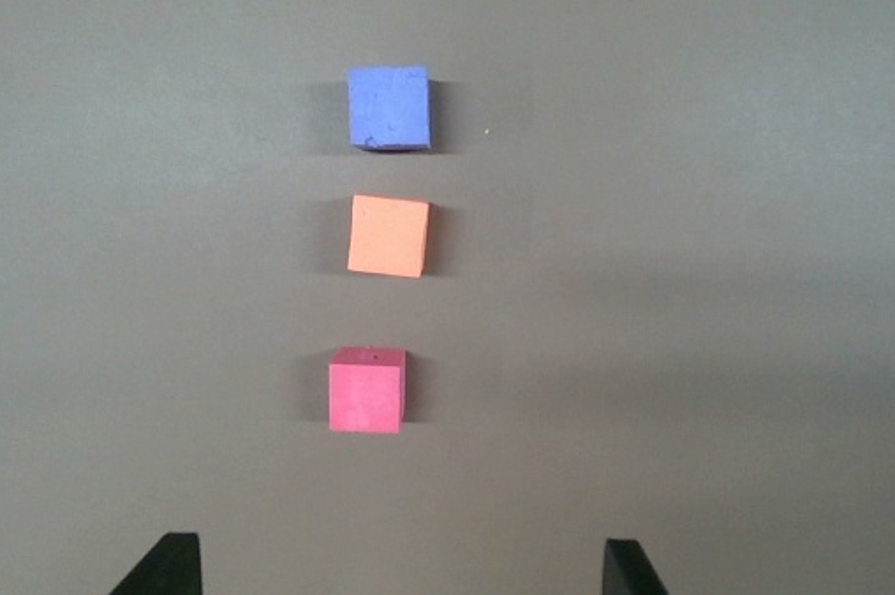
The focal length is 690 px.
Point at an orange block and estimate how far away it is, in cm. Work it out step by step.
Position in the image: (390, 235)
Edge pixels: (350, 232), (427, 240)
Size in the image = √((427 - 350)² + (240 - 232)²) = 77 px
Physical size ≈ 6.2 cm
Depth = focal length · physical size / size in the image = 690 · 6.2 / 77 = 55.6 cm
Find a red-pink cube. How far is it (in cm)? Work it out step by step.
Position in the image: (365, 391)
Edge pixels: (367, 347), (367, 432)
Size in the image = 432 - 347 = 85 px
Physical size ≈ 7.4 cm
Depth = focal length · physical size / size in the image = 690 · 7.4 / 85 = 60.1 cm
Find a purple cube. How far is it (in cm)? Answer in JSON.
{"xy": [390, 108], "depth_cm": 53.4}
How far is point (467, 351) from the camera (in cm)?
62.4
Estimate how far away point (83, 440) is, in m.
0.647
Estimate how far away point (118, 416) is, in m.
0.642
